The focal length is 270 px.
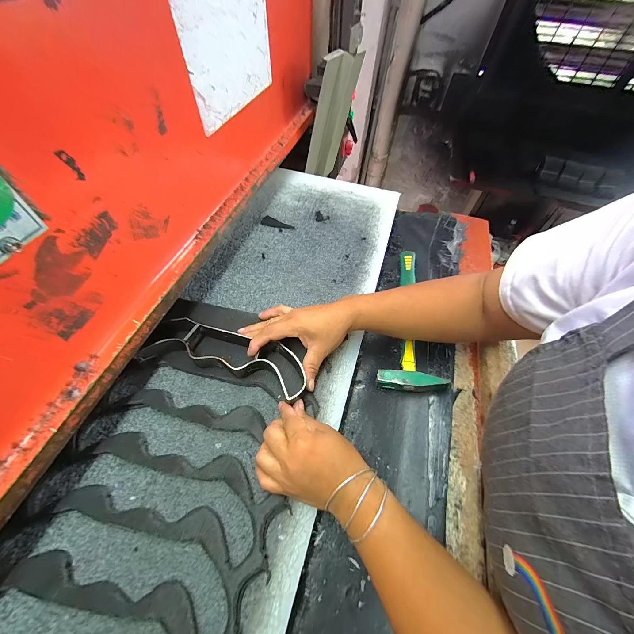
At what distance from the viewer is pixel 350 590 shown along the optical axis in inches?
11.41

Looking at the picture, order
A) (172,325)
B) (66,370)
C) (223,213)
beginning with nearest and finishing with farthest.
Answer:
(66,370), (172,325), (223,213)

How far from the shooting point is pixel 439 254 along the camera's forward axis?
56.6 centimetres

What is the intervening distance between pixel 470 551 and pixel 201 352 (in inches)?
15.96

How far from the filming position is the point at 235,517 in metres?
0.295

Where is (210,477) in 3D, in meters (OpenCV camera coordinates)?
(-0.121, 0.182, 0.308)

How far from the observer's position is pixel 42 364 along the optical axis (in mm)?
252

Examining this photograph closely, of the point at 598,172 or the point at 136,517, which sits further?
the point at 598,172

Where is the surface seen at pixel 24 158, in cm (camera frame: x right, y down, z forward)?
(-21.8, -11.8, 20.2)

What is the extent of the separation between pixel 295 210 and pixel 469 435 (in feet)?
1.733

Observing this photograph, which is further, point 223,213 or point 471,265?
point 471,265

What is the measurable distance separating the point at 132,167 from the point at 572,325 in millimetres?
445

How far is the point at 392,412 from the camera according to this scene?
1.302 ft

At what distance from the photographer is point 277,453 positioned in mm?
289

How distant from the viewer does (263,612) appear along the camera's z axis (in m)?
0.256

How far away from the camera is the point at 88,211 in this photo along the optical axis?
0.255m

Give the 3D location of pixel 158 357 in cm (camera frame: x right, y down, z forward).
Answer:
(-21.8, 5.5, 37.3)

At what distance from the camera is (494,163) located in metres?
1.628

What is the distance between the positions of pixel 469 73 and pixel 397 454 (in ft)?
6.234

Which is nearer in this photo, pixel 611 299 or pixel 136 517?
pixel 611 299

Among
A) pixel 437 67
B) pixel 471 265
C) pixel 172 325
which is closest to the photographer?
pixel 172 325

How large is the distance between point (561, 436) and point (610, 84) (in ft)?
7.302

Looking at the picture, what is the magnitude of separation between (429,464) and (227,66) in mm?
609
